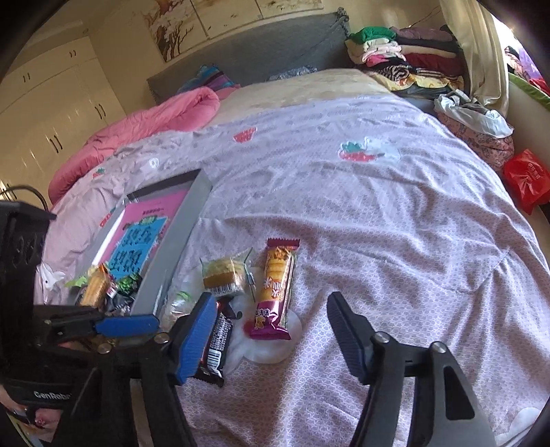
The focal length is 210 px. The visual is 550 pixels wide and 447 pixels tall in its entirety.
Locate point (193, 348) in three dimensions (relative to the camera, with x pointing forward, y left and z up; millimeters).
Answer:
(82, 36, -49)

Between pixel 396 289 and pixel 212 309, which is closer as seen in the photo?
pixel 212 309

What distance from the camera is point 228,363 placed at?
5.72 inches

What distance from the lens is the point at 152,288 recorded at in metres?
0.197

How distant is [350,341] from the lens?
0.083m

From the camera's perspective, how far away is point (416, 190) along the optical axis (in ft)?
0.610

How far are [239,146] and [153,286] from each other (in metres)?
0.323

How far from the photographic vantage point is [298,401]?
0.365 ft

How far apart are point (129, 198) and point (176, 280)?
0.294m

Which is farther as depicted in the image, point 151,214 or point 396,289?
point 151,214

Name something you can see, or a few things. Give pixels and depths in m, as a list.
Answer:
- long wafer pack [275,292]: 0.158 m
- bedspread [343,213]: 0.195 m
- quilt [137,130]: 0.775 m

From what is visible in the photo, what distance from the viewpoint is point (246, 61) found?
4.612ft

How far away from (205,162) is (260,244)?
27.9 centimetres

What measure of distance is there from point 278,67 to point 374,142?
180.5 centimetres

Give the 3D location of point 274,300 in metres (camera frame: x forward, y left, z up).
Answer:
(0.154, -0.001, -0.045)

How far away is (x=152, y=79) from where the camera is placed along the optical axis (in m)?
1.571

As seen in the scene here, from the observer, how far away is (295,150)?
0.319 m
